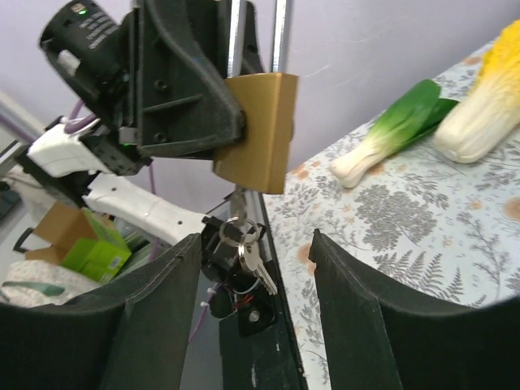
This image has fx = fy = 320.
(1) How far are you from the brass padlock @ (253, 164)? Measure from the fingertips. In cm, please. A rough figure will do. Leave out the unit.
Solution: 4
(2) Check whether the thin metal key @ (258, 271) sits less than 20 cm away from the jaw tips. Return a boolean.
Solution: False
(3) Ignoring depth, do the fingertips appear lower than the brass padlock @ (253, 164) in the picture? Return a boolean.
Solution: True
